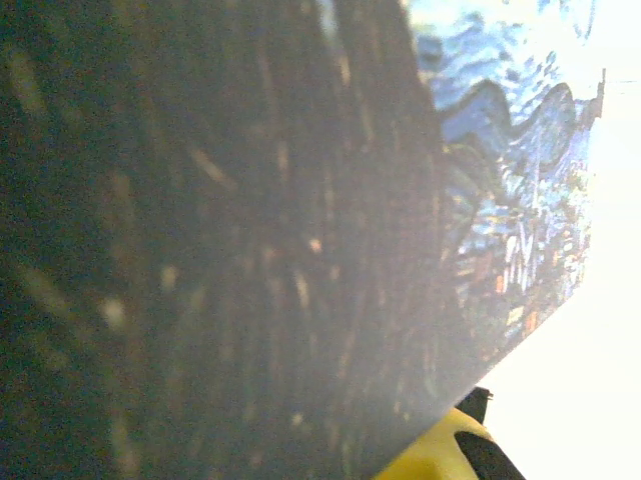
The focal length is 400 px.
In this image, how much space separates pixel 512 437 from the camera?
61.7cm

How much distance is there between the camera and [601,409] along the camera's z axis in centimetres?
60.3

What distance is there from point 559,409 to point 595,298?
0.612 feet

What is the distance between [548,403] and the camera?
0.62 metres

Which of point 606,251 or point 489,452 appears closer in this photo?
point 489,452

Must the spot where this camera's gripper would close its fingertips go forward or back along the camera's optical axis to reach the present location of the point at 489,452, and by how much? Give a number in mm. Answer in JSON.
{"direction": "back", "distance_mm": 37}

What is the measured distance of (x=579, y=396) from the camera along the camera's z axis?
0.61m

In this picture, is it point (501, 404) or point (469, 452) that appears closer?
point (469, 452)

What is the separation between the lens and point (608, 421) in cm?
59.9

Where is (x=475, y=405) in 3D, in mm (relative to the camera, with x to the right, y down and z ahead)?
(83, 85, 203)

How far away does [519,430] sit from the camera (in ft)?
2.02

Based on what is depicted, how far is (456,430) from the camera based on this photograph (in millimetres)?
62

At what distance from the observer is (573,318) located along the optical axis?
2.072 feet

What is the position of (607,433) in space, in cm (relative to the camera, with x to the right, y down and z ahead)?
(44.6, 29.4, 59.7)

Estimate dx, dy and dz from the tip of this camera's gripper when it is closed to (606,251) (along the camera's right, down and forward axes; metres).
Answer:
(0.476, -0.017, 0.546)

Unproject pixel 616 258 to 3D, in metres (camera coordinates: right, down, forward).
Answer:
(0.490, 0.029, 0.636)

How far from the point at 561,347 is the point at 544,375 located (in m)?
0.05

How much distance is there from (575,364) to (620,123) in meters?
0.41

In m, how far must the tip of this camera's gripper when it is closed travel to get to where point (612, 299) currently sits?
0.72

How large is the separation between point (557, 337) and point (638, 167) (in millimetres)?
317

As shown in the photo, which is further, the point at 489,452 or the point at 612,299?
the point at 612,299

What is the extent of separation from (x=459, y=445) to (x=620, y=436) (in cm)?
74.2

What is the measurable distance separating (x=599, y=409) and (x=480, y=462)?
0.73 metres

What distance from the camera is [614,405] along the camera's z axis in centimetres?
60.1
